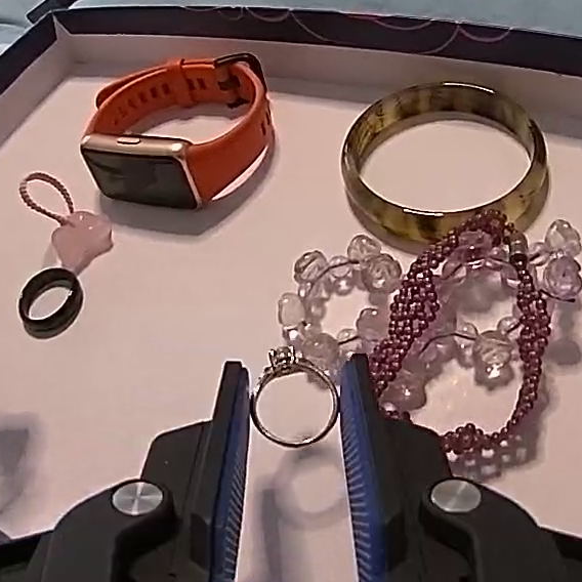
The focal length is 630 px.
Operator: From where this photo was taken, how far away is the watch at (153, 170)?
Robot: 19.1 cm
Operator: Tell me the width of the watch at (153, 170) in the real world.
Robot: 6.3 cm
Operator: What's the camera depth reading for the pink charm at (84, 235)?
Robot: 19.8 cm
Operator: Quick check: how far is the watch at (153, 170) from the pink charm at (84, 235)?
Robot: 3.3 cm
